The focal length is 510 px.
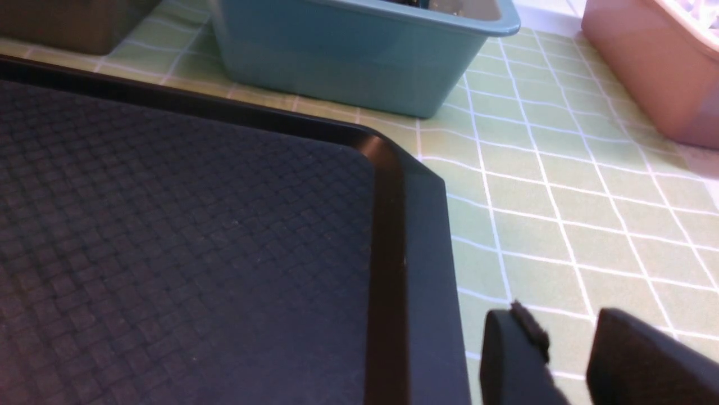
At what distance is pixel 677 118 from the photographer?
0.489 meters

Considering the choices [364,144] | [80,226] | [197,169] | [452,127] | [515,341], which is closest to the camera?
[515,341]

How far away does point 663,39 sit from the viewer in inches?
19.95

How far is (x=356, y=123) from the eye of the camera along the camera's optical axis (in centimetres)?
40.2

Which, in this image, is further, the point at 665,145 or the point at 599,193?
the point at 665,145

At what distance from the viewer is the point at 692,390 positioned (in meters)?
0.079

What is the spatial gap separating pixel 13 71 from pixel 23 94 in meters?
0.019

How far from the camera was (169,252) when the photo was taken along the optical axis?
0.266m

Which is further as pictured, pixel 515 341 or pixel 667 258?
pixel 667 258

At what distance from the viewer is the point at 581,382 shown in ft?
0.921

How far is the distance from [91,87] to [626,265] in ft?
1.267

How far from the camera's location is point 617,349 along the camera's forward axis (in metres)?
0.093

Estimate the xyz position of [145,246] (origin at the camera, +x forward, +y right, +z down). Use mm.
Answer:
(266, -116, 18)

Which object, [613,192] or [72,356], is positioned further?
[613,192]

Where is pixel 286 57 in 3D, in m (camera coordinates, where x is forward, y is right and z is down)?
(0.380, -0.062, -0.115)

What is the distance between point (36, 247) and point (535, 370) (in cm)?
25.5

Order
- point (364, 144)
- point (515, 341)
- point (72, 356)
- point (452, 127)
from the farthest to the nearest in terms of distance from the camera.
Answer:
point (452, 127) → point (364, 144) → point (72, 356) → point (515, 341)

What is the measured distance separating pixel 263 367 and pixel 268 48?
0.240 meters

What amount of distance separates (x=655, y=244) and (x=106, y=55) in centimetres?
44.3

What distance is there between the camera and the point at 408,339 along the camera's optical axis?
0.233m

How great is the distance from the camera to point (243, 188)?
0.312 m

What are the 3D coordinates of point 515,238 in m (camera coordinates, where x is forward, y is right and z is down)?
(0.355, 0.101, 0.018)

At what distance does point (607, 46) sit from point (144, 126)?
0.530m
